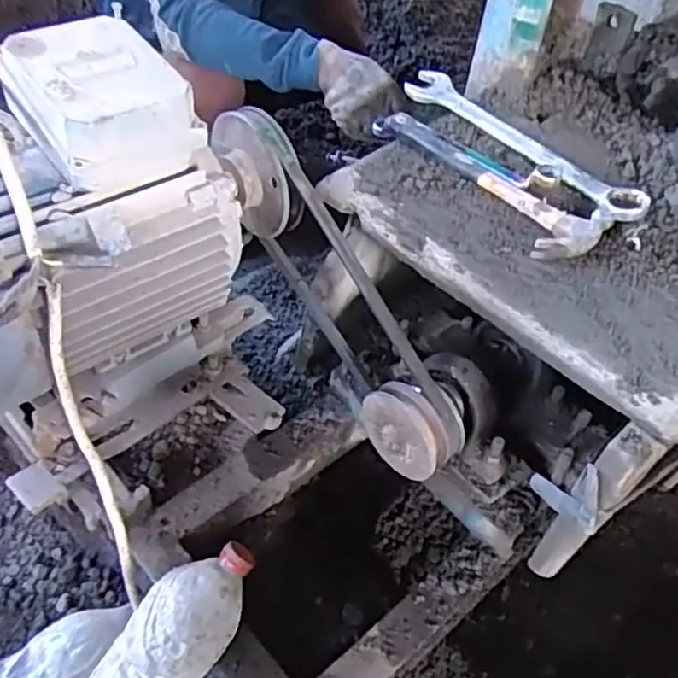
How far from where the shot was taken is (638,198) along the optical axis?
69.9 centimetres

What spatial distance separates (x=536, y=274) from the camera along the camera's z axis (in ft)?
2.187

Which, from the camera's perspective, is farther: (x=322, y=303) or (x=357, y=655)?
(x=322, y=303)

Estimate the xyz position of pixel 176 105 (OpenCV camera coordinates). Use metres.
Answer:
(-0.130, -0.187, 0.550)

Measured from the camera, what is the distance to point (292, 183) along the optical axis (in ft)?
2.304

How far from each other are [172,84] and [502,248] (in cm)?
34.8

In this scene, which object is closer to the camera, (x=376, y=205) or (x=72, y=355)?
(x=72, y=355)

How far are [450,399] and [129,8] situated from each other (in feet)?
3.365

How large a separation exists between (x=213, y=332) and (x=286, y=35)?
1.766ft

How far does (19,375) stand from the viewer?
0.568m

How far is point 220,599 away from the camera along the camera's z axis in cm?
59.8

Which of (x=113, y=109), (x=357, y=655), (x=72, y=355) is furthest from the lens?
(x=357, y=655)

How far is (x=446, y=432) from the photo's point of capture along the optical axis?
2.239 ft

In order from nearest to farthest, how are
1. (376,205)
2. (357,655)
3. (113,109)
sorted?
(113,109) → (357,655) → (376,205)

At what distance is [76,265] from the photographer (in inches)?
20.77

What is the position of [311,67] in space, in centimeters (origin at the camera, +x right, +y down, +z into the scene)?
(-4.2, -40.7, 102.6)

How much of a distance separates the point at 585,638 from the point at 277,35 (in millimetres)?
930

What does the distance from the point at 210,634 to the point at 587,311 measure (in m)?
0.442

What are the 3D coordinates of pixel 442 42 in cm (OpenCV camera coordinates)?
(25.6, -73.1, 169.1)

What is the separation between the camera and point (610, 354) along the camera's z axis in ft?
1.979

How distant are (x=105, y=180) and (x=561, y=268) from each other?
0.425m

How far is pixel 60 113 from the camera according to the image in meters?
0.513

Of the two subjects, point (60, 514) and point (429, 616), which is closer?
point (429, 616)
